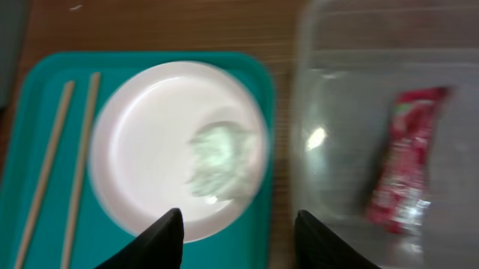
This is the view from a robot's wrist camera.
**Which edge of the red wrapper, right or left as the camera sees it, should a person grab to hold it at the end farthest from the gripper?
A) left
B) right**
B

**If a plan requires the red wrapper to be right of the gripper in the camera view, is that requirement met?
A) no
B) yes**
B

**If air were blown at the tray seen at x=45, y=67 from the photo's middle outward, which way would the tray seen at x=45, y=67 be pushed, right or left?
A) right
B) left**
B

